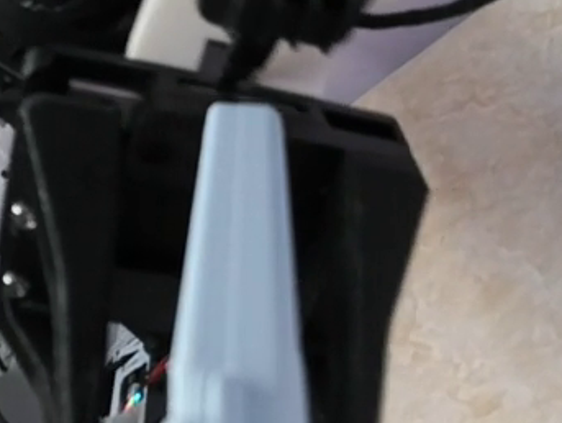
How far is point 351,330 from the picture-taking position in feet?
0.542

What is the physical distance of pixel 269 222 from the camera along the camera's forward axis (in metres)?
0.099

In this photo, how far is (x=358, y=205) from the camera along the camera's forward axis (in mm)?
181

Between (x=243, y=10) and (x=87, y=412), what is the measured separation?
8.8cm

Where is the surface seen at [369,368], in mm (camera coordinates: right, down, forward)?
(17, 30, 161)

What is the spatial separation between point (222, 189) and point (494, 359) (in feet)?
1.082

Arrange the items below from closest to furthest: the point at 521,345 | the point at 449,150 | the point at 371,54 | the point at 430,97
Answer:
1. the point at 521,345
2. the point at 449,150
3. the point at 430,97
4. the point at 371,54

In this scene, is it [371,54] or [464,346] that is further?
[371,54]

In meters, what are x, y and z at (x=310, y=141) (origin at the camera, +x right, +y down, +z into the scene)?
(0.007, -0.016, 0.190)

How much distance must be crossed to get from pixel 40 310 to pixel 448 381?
277 millimetres

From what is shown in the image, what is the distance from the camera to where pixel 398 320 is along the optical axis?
478mm

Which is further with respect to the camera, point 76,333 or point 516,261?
point 516,261

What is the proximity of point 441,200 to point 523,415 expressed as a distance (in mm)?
192

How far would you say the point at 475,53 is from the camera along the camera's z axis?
2.107 feet

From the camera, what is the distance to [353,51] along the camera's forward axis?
733mm

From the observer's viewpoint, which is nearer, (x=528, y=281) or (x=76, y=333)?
(x=76, y=333)

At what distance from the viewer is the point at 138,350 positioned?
65.9 cm

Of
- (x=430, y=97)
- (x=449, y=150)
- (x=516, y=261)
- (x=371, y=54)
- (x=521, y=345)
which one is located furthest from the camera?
(x=371, y=54)

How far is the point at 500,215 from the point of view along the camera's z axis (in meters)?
0.483

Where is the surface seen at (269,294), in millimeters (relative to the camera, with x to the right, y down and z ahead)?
(-1, 8, 85)

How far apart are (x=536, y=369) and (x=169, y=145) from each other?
0.264m

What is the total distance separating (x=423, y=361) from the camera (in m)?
0.440

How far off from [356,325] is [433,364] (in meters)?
0.281
